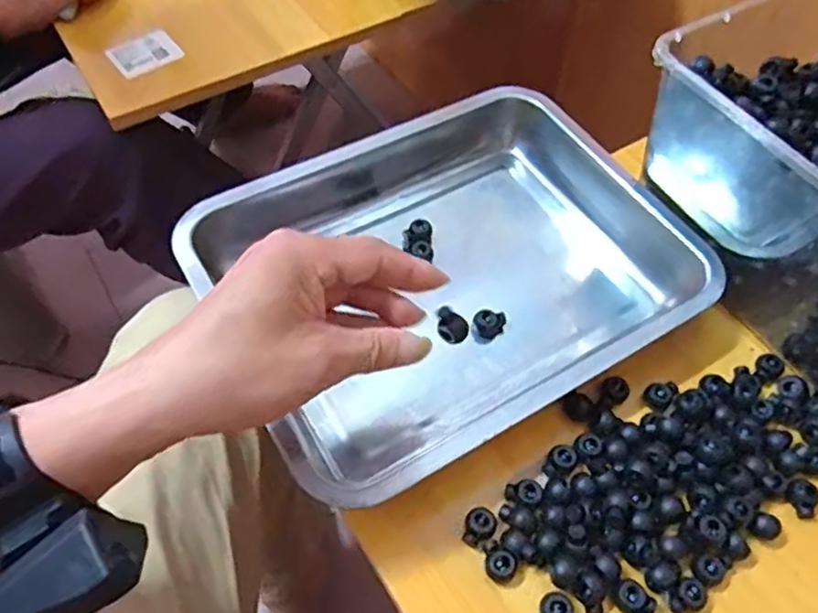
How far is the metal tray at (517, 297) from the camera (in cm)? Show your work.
Endpoints: (284, 460), (699, 234)
Real size ≈ 33.3 cm
Size in the image = √((699 − 284)² + (460 − 234)²) = 473 px
Focal length ≈ 660 px
Distance = focal length × real size / size in the image = 660 × 33.3 / 473 = 46.5 cm
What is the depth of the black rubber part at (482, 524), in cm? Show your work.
Endpoints: (478, 506), (477, 546)
Real size ≈ 2.3 cm
Size in the image = √((478 − 477)² + (546 − 506)²) = 40 px
Distance = focal length × real size / size in the image = 660 × 2.3 / 40 = 37.9 cm
